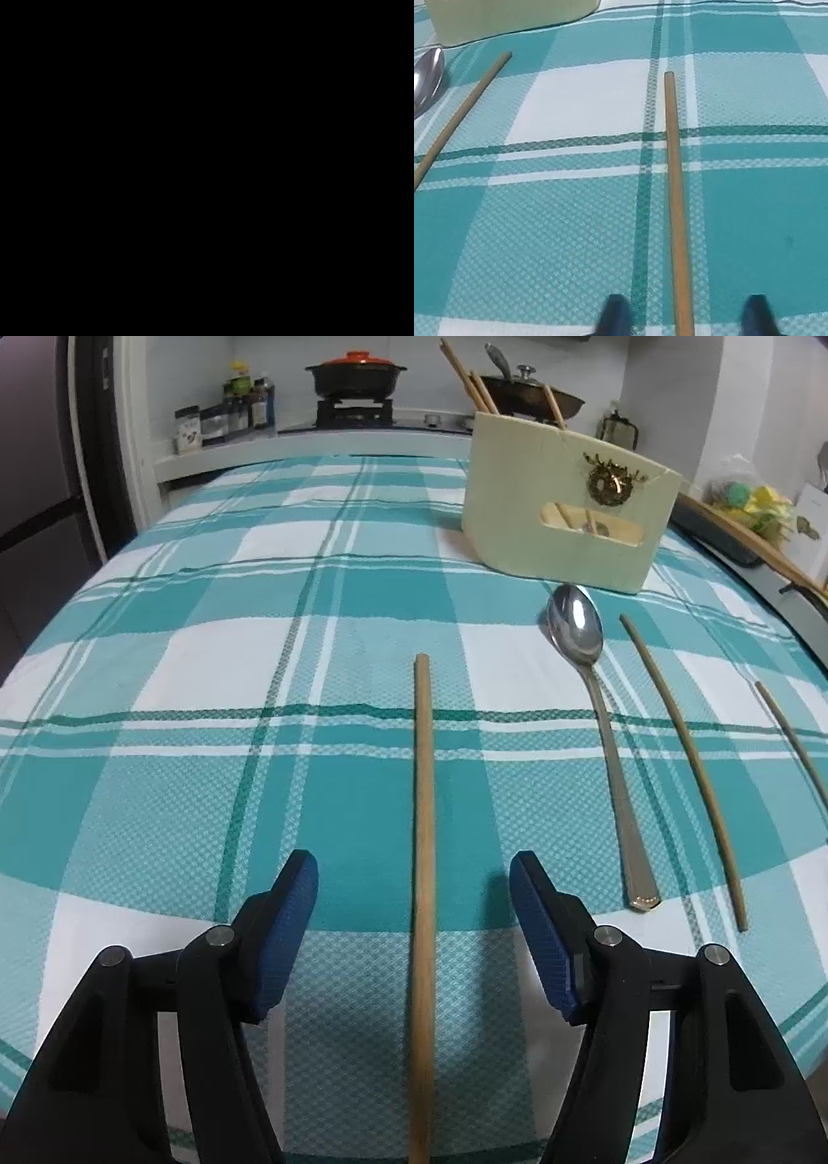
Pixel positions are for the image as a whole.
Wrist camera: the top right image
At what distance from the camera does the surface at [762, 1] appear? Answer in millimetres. It's roughly 295 millimetres from the lens.
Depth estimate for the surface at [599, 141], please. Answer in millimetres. It's 192 millimetres away.
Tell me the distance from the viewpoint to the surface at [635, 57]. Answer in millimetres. About 248 millimetres.
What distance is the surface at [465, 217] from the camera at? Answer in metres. Approximately 0.171 metres.
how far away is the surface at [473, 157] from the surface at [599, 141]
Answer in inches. Around 2.8 inches.
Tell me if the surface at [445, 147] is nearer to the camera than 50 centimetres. Yes.
